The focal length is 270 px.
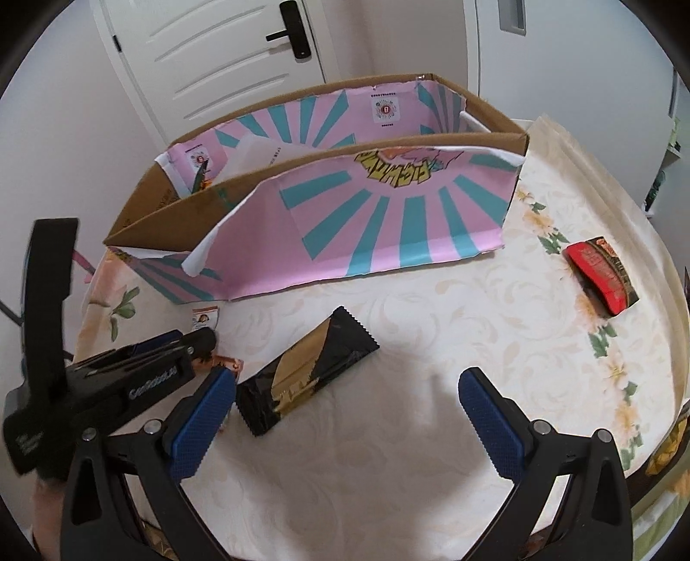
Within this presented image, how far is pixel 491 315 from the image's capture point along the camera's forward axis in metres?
0.164

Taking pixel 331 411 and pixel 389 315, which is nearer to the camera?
pixel 331 411

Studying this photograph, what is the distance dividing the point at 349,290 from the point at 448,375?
93 millimetres

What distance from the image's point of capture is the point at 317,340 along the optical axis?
171 millimetres

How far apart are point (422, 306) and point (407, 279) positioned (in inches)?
0.99

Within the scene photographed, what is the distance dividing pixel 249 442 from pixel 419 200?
0.188 m

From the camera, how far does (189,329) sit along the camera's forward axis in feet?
0.683

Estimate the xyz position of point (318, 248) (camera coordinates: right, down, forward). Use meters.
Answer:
(-0.018, -0.032, 0.179)

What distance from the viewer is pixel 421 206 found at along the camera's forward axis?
153mm

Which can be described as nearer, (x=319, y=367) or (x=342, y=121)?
(x=319, y=367)

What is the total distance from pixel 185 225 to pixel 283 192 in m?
0.071

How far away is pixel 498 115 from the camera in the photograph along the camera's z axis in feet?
0.422

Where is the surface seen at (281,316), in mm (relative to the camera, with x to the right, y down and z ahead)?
(-48, 16, 196)

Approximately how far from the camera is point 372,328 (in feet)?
0.580

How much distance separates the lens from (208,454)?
14.5 cm

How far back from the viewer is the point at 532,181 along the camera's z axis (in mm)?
230

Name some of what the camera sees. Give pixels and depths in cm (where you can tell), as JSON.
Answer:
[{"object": "black-and-gold bar", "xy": [308, 380], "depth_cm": 15.5}, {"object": "red packet", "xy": [602, 276]}]

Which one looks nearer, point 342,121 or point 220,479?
point 220,479
